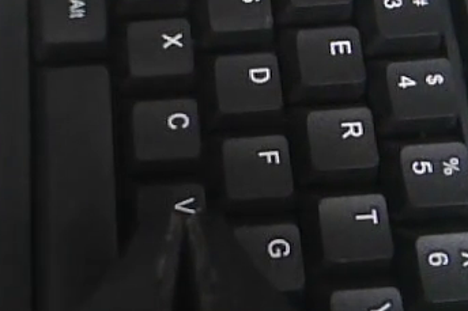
How much more forward travel do the fingers need to be level with the keyboard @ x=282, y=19?
[1] 1.0 inches
[2] 2.0 inches
-> 2
What lateral and vertical jog brings the TCP onto the line toward the keyboard?
[1] left by 0.9 inches / up by 1.5 inches
[2] right by 0.9 inches / down by 1.5 inches
[3] right by 0.9 inches / up by 1.5 inches
[4] left by 0.9 inches / down by 1.5 inches
-> 3
